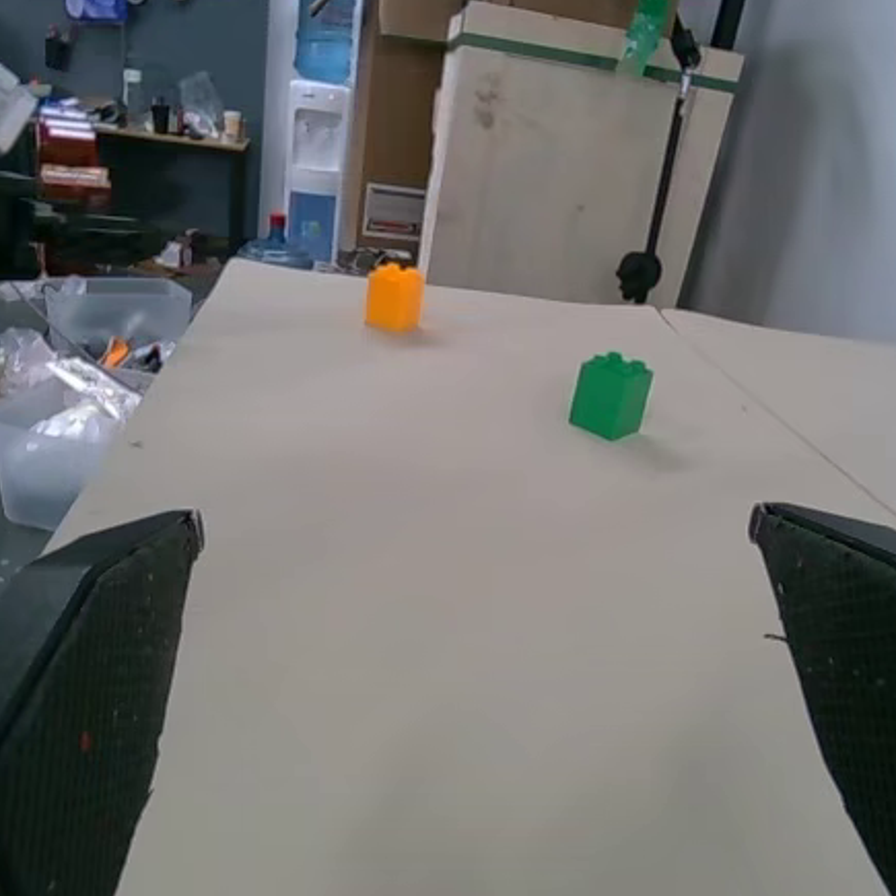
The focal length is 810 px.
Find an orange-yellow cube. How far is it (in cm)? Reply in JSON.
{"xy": [396, 291], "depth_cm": 60.2}
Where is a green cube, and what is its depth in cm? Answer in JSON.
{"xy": [610, 396], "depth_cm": 46.0}
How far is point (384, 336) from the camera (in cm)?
59.6
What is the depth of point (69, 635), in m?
0.068
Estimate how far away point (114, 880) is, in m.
0.075
